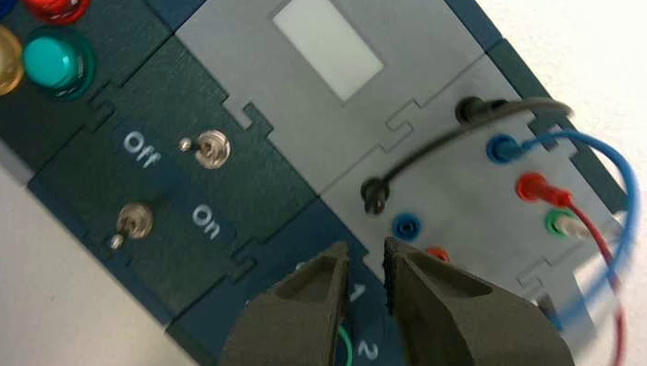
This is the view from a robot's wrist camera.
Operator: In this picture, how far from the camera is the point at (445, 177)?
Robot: The depth is 0.181 metres.
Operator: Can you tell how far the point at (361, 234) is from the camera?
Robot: Roughly 0.189 metres from the viewpoint.
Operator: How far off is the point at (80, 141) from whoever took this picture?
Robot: Looks like 0.193 metres.
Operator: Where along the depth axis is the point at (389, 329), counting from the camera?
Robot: That's 0.197 metres.
